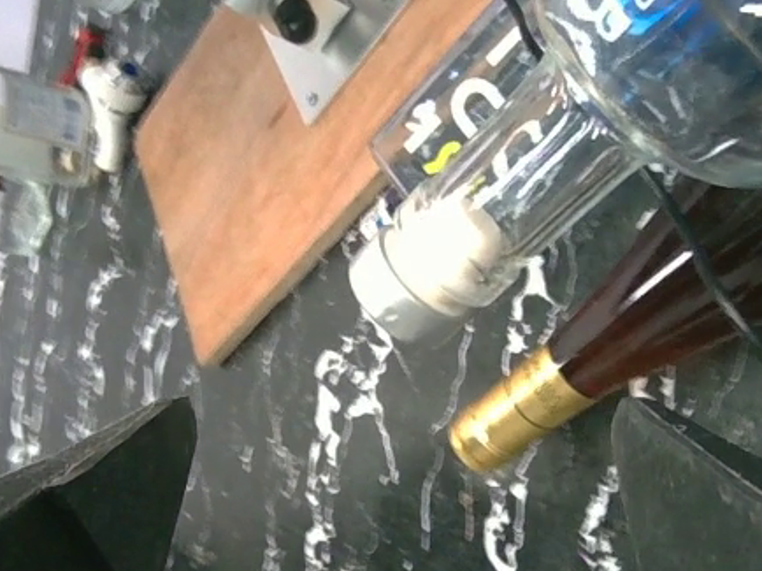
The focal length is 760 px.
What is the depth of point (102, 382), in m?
0.651
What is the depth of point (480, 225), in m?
0.179
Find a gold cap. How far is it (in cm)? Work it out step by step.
Pixel: (532, 399)
Endpoints: (493, 388), (535, 440)
Span in pixels = √((535 − 493)² + (440 − 388)²) = 67 px
Physical span ≈ 2.6 cm
Distance from the camera = focal length × physical span / span in pixels = 760 × 2.6 / 67 = 29.5 cm
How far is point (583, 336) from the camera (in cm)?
27.9
